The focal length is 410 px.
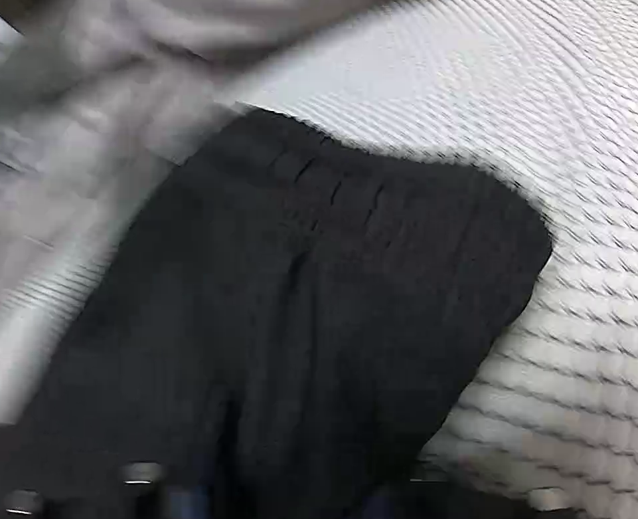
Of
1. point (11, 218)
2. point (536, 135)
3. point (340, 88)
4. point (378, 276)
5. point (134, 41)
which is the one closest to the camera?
point (378, 276)

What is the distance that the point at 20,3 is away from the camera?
222.4 cm

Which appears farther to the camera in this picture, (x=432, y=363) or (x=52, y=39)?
(x=52, y=39)

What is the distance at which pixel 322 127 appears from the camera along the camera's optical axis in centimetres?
29.3

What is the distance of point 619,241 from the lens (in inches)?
5.23

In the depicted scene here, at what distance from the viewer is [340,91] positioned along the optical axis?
0.309m

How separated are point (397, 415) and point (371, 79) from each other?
25.7cm

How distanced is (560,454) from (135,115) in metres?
0.502

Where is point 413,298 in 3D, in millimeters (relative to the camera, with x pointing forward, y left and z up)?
(140, -33, -13)

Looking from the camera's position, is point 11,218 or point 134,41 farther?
point 11,218

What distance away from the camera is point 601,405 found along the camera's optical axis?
4.20 inches

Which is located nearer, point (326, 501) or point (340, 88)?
point (326, 501)

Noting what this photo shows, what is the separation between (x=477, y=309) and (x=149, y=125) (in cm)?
43.6

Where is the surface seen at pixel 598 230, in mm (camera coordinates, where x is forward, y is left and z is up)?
(141, -116, 15)

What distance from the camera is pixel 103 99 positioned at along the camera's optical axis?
0.446 meters

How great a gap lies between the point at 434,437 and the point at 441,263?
0.202 feet

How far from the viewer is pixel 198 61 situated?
0.403 m

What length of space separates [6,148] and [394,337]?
26.40 inches

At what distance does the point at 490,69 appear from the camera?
23.2 cm

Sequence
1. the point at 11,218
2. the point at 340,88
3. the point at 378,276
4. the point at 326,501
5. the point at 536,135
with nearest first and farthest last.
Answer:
the point at 326,501 < the point at 378,276 < the point at 536,135 < the point at 340,88 < the point at 11,218

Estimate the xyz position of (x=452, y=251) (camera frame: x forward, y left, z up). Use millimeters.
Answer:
(147, -50, 3)

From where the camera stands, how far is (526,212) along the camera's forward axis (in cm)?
15.5

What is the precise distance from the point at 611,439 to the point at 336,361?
10.0 cm
